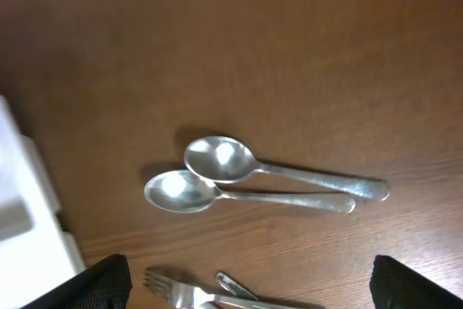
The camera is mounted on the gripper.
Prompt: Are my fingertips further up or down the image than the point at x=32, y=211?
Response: Down.

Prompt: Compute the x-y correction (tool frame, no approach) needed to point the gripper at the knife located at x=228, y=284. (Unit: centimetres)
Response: Left: 2.0 cm and down: 16.3 cm.

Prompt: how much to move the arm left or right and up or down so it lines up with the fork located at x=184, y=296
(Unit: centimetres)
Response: Left: 6.5 cm and down: 17.7 cm.

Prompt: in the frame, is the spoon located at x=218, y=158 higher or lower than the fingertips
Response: Higher.

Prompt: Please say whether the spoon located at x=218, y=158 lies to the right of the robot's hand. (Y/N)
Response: N.

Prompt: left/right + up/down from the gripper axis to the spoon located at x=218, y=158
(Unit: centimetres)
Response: Left: 2.8 cm and down: 4.0 cm.

